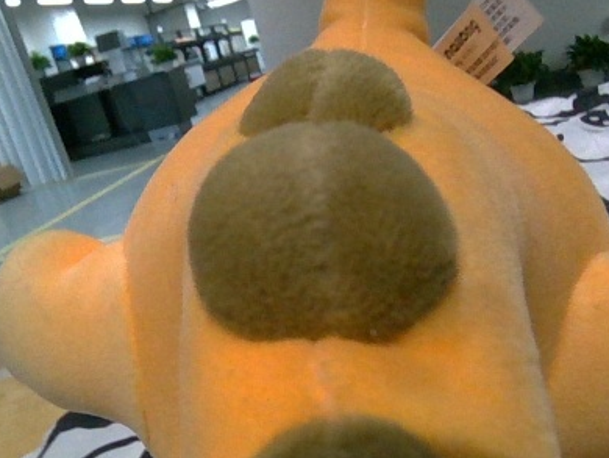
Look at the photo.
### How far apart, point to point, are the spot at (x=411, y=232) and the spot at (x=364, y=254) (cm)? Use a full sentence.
The distance of the spot at (x=411, y=232) from the spot at (x=364, y=254) is about 0.6 centimeters.

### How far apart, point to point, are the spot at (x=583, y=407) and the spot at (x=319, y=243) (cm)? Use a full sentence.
The distance of the spot at (x=583, y=407) from the spot at (x=319, y=243) is about 7.7 centimeters.

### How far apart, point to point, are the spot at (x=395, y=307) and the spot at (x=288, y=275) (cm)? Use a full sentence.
The distance of the spot at (x=395, y=307) from the spot at (x=288, y=275) is about 1.3 centimeters.

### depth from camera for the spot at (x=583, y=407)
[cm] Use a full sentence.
From the viewpoint of this photo, the spot at (x=583, y=407) is 11.7 centimeters away.

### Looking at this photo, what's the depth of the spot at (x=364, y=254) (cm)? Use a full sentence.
The distance between the lens and the spot at (x=364, y=254) is 7.1 centimeters.

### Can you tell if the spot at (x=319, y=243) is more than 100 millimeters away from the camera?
no

